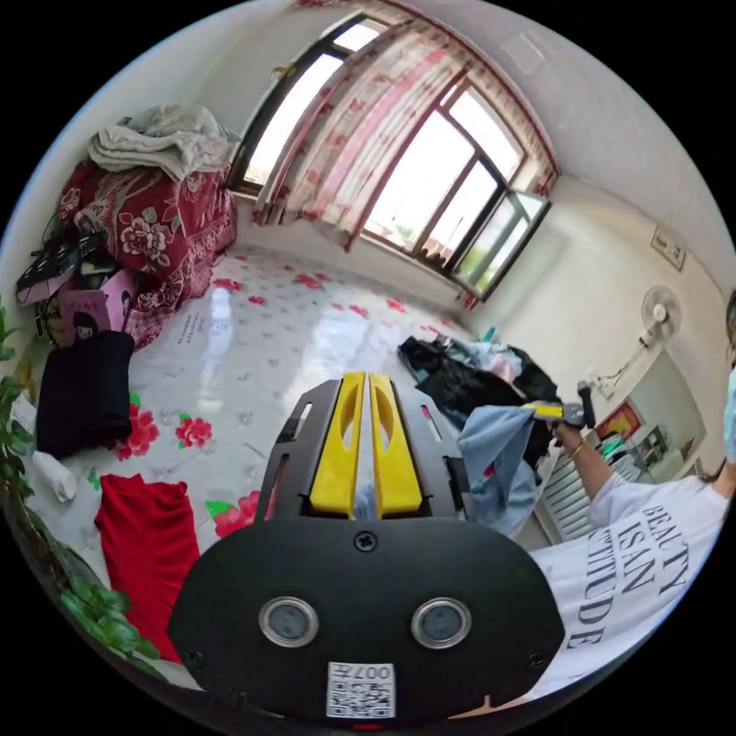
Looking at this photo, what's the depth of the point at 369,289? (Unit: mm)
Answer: 1591 millimetres
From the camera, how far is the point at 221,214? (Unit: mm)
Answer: 738 millimetres
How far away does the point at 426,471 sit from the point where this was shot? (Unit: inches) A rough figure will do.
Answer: 3 inches
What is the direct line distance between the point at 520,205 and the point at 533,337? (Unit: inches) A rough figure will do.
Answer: 59 inches
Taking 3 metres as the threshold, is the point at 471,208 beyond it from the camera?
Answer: no
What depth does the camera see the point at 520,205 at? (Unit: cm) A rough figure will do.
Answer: 156 centimetres
